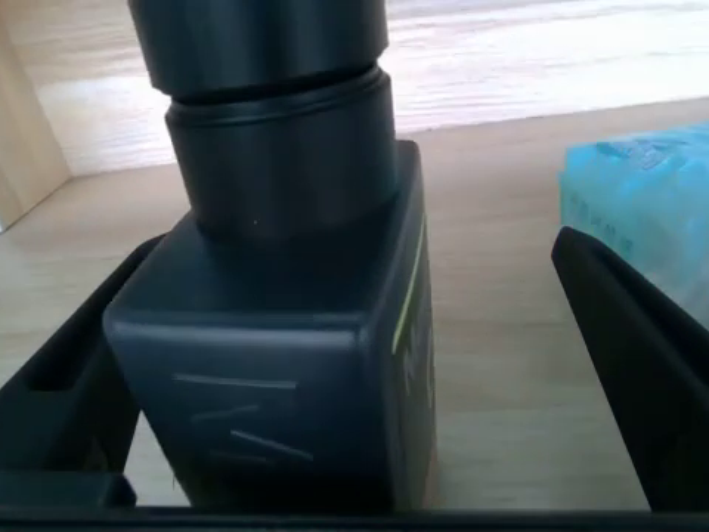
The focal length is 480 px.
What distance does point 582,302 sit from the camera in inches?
4.43

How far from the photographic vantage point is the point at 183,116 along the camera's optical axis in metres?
0.065

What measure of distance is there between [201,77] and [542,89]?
368 millimetres

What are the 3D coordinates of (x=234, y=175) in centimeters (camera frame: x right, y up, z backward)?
(-1.7, 1.3, -6.6)

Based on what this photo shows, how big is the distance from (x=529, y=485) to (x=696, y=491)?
0.285 feet

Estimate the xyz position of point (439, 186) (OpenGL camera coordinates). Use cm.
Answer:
(5.4, 5.1, -31.2)

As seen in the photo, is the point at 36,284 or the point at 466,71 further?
the point at 466,71

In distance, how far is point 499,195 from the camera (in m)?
0.295

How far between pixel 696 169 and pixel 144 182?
0.366 m

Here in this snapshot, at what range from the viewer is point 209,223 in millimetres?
71

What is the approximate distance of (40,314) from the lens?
265 millimetres

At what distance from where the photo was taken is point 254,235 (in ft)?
0.227

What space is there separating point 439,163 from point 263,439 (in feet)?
0.979

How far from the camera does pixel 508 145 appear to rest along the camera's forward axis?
34.7cm

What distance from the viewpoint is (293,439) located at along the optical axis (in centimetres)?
6.2

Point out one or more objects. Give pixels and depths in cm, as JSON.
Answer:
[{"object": "pale blue packet", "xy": [699, 186], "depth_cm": 14.0}]

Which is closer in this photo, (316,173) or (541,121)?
(316,173)

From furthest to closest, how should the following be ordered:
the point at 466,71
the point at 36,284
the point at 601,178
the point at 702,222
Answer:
the point at 466,71 → the point at 36,284 → the point at 601,178 → the point at 702,222
